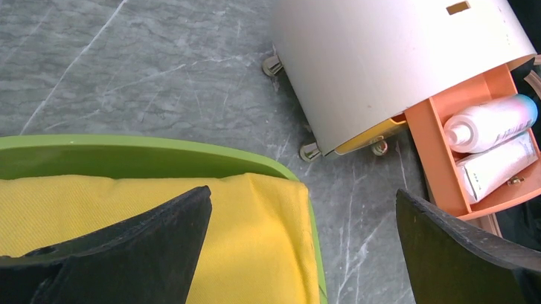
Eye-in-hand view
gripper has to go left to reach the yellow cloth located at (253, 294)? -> Yes
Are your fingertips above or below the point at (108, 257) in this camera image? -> The fingertips appear above the point at (108, 257) in the camera image.
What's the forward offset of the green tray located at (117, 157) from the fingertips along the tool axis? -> The green tray: 2.8 inches.
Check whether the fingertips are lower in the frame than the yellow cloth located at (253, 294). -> No.
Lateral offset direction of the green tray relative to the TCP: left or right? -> Hmm, left.
